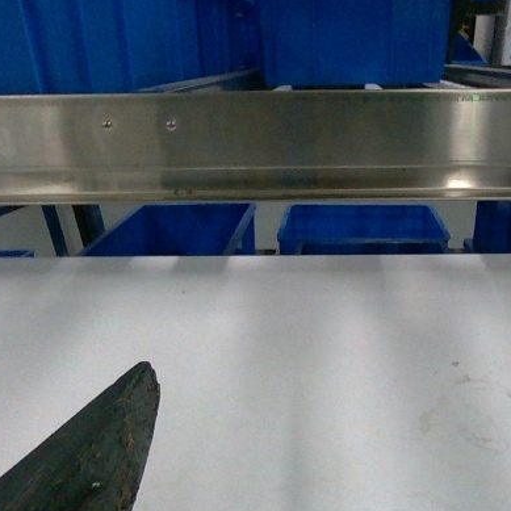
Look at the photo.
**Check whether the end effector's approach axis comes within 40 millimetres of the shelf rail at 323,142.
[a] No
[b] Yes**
a

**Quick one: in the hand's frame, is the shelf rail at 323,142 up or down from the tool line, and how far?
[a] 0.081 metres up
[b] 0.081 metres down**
b

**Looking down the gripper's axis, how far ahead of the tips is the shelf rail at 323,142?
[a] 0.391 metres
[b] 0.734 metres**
a

